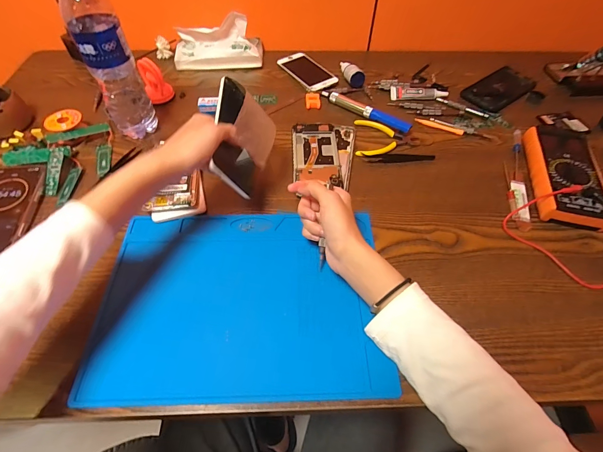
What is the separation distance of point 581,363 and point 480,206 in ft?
0.715

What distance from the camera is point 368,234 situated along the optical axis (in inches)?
17.14

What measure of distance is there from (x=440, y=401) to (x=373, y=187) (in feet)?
0.947

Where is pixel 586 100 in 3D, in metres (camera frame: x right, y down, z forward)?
(0.544, -0.239, 0.627)

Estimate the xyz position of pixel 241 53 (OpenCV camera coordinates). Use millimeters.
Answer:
(-120, -348, 664)

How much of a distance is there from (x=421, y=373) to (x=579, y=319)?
22.3 centimetres

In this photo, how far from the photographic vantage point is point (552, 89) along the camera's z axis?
650mm

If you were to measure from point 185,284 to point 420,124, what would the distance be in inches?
18.13

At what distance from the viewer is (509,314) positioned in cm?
37.7

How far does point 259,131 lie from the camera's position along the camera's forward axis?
408 mm

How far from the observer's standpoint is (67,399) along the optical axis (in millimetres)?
317

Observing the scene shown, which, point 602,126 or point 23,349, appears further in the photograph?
point 602,126

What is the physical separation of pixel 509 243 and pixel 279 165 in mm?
339

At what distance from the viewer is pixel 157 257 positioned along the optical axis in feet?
1.358

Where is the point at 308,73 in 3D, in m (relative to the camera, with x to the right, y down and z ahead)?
(0.015, -0.309, 0.663)

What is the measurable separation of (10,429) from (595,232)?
1355 mm

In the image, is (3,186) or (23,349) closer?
(23,349)

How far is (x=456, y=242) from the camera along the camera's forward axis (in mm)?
436

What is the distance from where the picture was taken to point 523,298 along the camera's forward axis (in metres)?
0.393

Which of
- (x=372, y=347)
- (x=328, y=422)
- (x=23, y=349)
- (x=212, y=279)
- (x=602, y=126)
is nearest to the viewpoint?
(x=23, y=349)

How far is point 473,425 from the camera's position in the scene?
0.925ft

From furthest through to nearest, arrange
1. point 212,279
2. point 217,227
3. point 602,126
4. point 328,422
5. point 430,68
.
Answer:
point 430,68 > point 602,126 > point 328,422 > point 217,227 > point 212,279

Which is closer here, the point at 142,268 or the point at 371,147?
the point at 142,268
